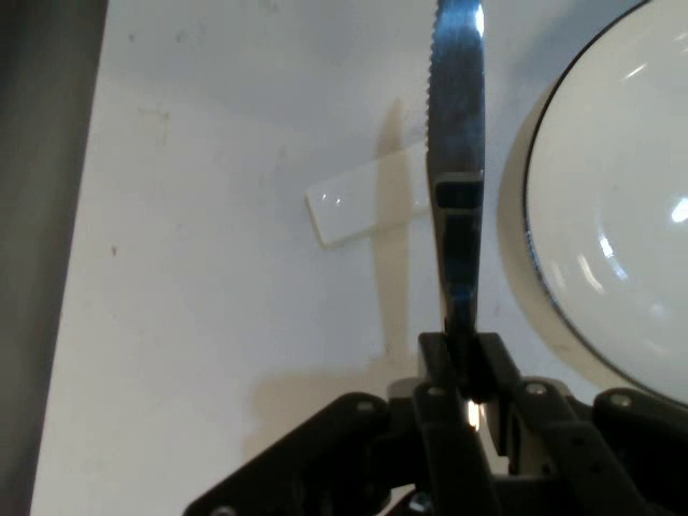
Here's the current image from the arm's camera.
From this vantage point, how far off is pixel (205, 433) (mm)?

338mm

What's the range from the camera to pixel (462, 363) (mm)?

177mm

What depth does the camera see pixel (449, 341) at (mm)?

178mm

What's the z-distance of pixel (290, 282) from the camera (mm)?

332mm

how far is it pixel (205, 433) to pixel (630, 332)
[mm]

211mm

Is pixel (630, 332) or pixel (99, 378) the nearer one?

pixel (630, 332)

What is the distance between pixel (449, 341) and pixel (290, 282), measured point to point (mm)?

165mm

